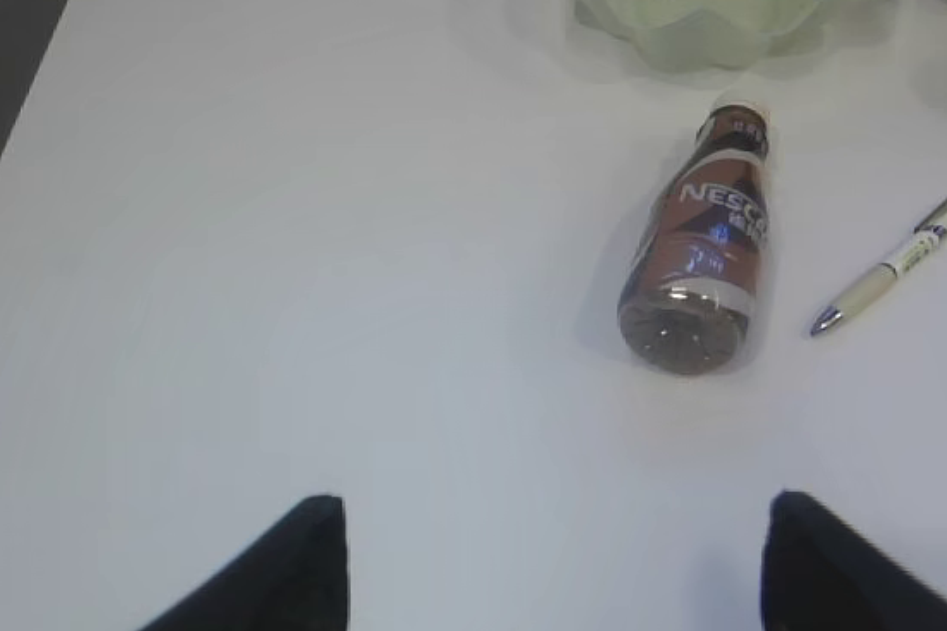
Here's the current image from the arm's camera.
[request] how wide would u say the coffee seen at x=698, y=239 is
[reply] 54mm
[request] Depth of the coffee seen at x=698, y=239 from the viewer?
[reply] 370mm
